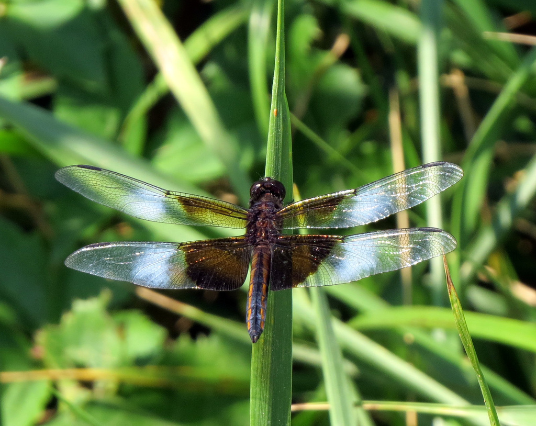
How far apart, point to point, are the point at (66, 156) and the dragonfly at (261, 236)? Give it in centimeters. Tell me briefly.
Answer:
It's about 4.7 cm.
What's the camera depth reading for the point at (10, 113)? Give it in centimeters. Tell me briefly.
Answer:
Its depth is about 15.5 cm.
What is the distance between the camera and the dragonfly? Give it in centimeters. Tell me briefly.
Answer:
The camera is 14.3 cm from the dragonfly.
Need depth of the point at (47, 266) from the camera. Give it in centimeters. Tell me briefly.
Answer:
Maybe 17.8 cm.
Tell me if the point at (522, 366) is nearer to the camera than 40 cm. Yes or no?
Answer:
Yes.
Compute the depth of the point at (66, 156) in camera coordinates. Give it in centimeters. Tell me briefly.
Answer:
Somewhere near 15.6 cm.
